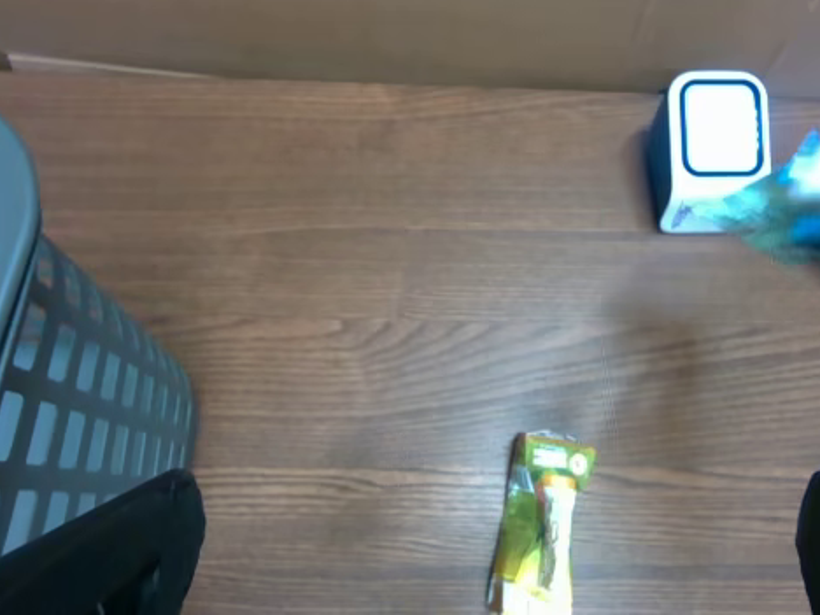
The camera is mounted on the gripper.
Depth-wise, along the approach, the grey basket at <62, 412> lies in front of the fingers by 139 millimetres.
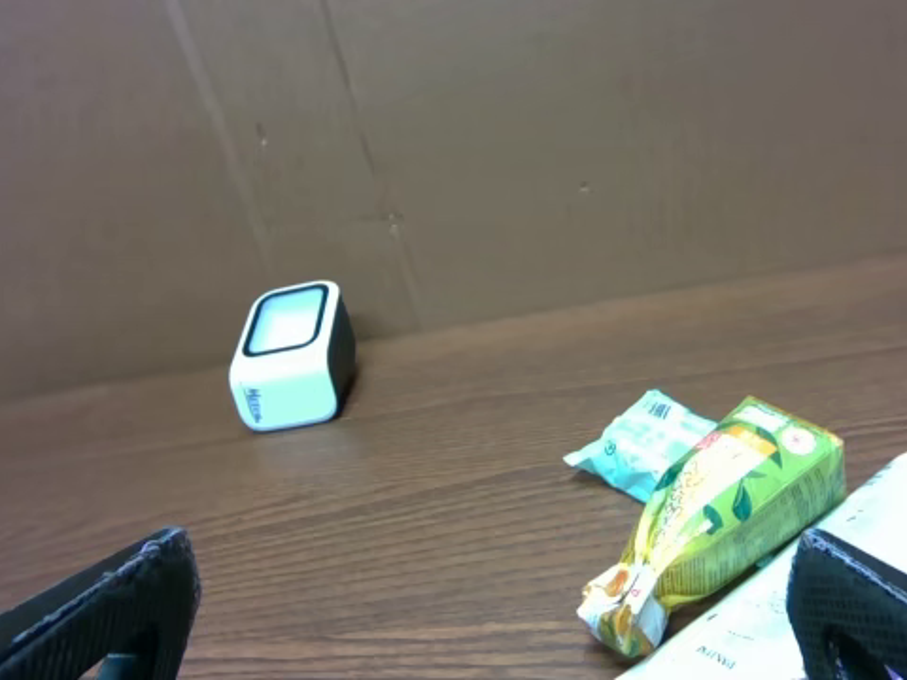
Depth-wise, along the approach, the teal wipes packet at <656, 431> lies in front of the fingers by 248 millimetres.
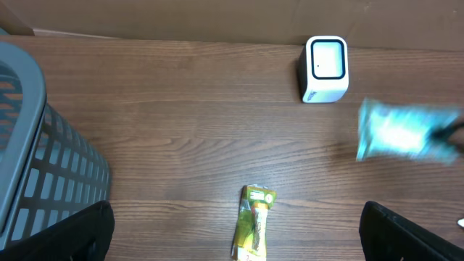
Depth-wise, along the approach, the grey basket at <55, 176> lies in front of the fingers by 139 millimetres.
